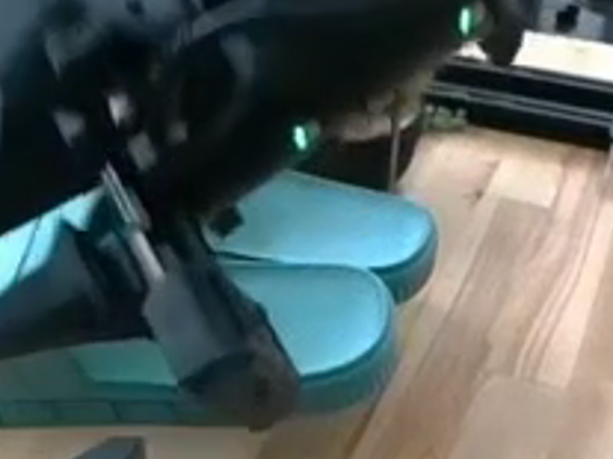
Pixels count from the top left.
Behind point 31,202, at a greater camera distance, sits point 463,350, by 203 millimetres.
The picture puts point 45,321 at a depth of 351 millimetres.
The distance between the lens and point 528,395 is 494 millimetres.
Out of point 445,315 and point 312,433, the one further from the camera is point 445,315.
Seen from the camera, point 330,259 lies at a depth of 456 millimetres.
